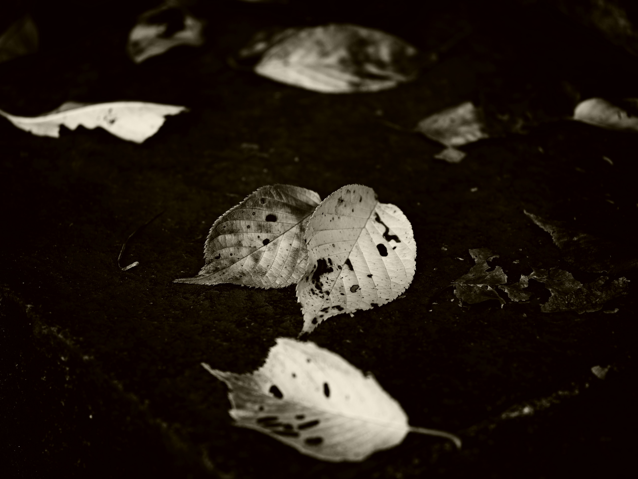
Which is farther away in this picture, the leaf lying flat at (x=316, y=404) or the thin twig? The thin twig.
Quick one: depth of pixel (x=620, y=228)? 39.2 cm.
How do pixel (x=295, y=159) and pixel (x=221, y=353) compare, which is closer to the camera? Pixel (x=221, y=353).
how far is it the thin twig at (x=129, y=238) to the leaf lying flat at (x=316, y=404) 13.1 cm.
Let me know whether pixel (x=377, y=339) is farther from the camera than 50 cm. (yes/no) No.
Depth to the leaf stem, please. 29.5 cm.
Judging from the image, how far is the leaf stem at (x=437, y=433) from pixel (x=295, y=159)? 19.5 cm.
